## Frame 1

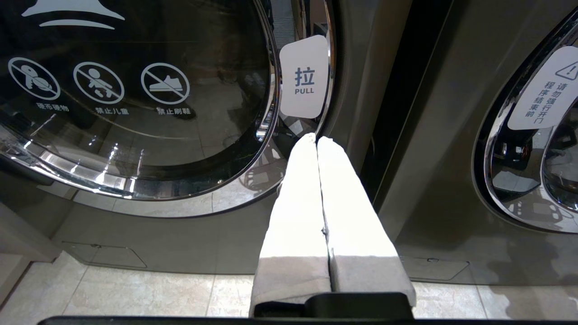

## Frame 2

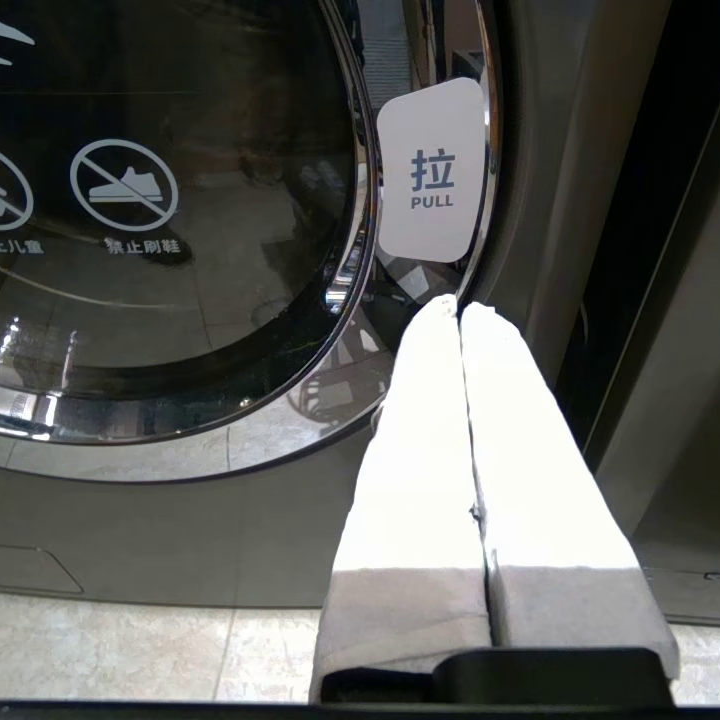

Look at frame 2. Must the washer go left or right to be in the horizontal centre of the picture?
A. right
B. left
A. right
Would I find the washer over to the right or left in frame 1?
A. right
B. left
B. left
